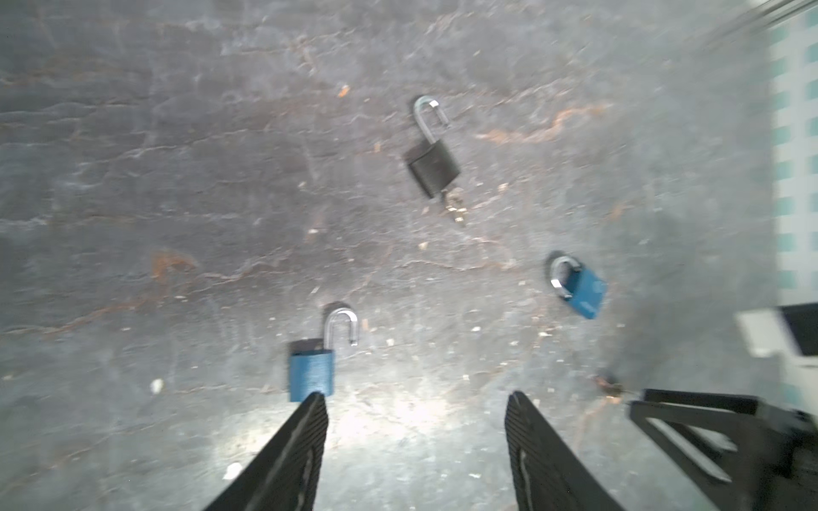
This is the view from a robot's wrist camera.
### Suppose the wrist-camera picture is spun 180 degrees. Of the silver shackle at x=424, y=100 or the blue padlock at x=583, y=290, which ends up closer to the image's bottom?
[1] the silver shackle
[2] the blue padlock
[1] the silver shackle

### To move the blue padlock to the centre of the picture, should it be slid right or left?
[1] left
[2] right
[1] left

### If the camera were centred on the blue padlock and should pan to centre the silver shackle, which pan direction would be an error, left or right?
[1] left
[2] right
[2] right

